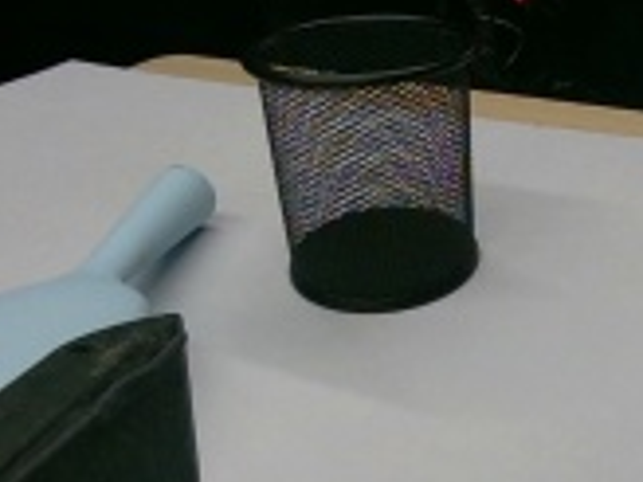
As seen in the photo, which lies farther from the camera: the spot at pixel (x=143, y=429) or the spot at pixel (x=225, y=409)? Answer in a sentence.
Of the spot at pixel (x=143, y=429) and the spot at pixel (x=225, y=409), the one farther from the camera is the spot at pixel (x=225, y=409).

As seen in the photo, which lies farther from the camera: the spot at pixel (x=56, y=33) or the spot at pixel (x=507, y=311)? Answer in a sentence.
Of the spot at pixel (x=56, y=33) and the spot at pixel (x=507, y=311), the one farther from the camera is the spot at pixel (x=56, y=33).

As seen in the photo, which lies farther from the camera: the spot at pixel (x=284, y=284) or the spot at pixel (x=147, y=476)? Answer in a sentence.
Of the spot at pixel (x=284, y=284) and the spot at pixel (x=147, y=476), the one farther from the camera is the spot at pixel (x=284, y=284).

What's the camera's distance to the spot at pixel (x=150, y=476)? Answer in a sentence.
The image puts the spot at pixel (x=150, y=476) at a depth of 82 mm.

